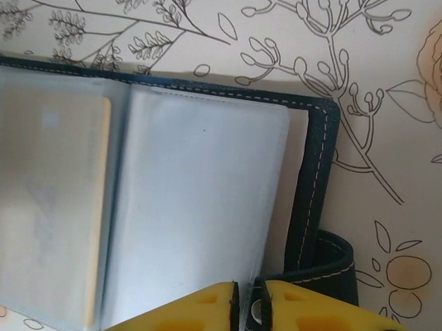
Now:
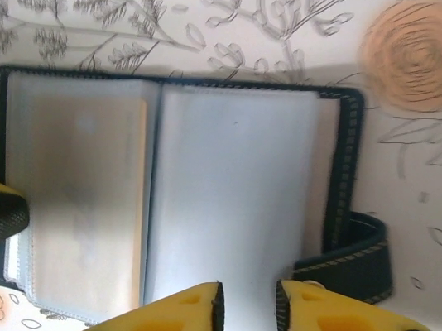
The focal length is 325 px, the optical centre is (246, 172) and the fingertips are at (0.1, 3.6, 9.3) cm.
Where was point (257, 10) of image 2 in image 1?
[299, 1]
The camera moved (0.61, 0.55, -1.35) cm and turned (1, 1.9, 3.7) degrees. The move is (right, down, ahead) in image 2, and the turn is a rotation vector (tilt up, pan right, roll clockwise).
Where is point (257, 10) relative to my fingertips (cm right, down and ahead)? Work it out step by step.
Match in image 1: (299, 1)
Lens distortion: small
With the camera's turn undone = (299, 1) rotated by (-1, -1.9, -3.7) degrees = (277, 6)
Parallax in x = 277 − 257 = 20 px
Pixels from centre = 277 − 246 = 31 px
Depth = (focal length × move right − pixels from centre × move ahead) / parallax = (325 × 0.61 − 31 × (-1.35)) / 20 = (198.25 − (-41.85)) / 20 = 240.1 / 20 = 12.0 cm
Right of the camera = (x − centre x) × depth / focal length = (257 − 246) × 12.0 / 325 = 0.4 cm
Down from the camera = (y − centre y) × depth / focal length = (10 − 172) × 12.0 / 325 = -6.0 cm
From the fingertips = (right, down, depth) − fingertips = (0.4, -6.0, 12.0) − (0.1, 3.6, 9.3) = (0.3, -9.6, 2.7) cm
Between the fingers? no
